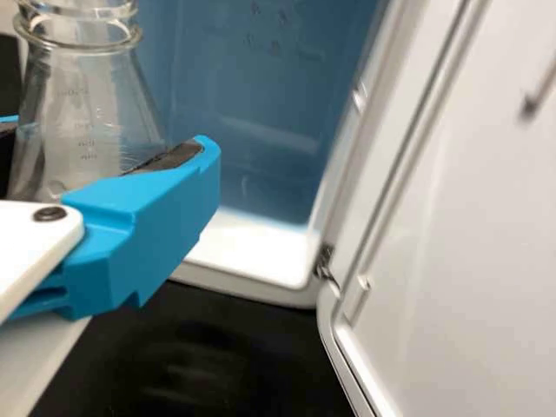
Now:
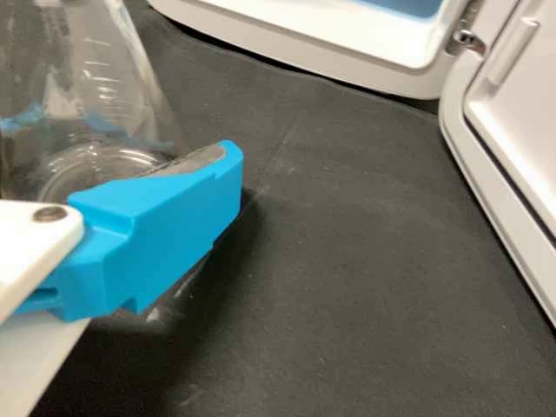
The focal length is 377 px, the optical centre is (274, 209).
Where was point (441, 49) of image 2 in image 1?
[311, 272]
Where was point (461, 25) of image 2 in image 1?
[322, 262]
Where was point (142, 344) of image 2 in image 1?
out of view
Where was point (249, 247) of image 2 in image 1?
out of view
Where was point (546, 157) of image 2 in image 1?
[392, 393]
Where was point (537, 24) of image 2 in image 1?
[368, 288]
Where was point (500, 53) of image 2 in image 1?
[349, 299]
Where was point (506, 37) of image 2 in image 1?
[350, 289]
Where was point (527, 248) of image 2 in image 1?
out of view
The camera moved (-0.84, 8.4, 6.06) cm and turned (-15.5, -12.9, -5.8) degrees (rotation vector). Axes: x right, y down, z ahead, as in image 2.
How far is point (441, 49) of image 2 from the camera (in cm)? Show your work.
In image 1: (311, 272)
Lens distortion: small
With the camera's turn undone = (311, 272) rotated by (15.5, 12.9, 5.8) degrees = (398, 178)
Disparity in y = 178 - 49 = 129 px
Pixels from centre = 178 - 209 = -31 px
Depth = (focal length * move down - pixels from centre * move ahead) / disparity = (377 * 8.4 - (-31) * 6.06) / 129 = (3166.8 - (-187.86)) / 129 = 3354.66 / 129 = 26.0 cm
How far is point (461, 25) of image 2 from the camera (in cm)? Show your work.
In image 1: (322, 262)
Lens distortion: small
With the camera's turn undone = (322, 262) rotated by (15.5, 12.9, 5.8) degrees = (412, 169)
Disparity in y = 169 - 25 = 144 px
Pixels from centre = 169 - 209 = -40 px
Depth = (focal length * move down - pixels from centre * move ahead) / disparity = (377 * 8.4 - (-40) * 6.06) / 144 = (3166.8 - (-242.4)) / 144 = 3409.2 / 144 = 23.7 cm
